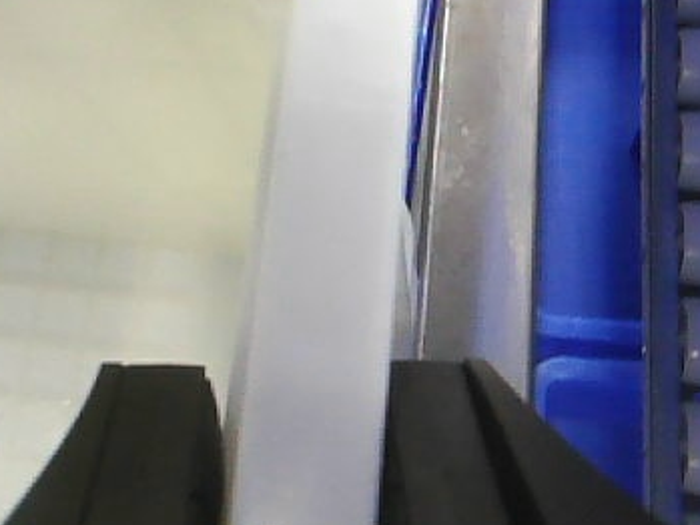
### Of the spot at (406, 243) and the spot at (215, 349), which has the smaller depth?
the spot at (406, 243)

### distance camera the spot at (285, 215)
Roughly is fine.
around 11 cm

### Compute the depth of the spot at (474, 19) in camera coordinates. Roughly is fine.
around 38 cm

### Give me the depth of the spot at (33, 391). Roughly is fine.
around 33 cm

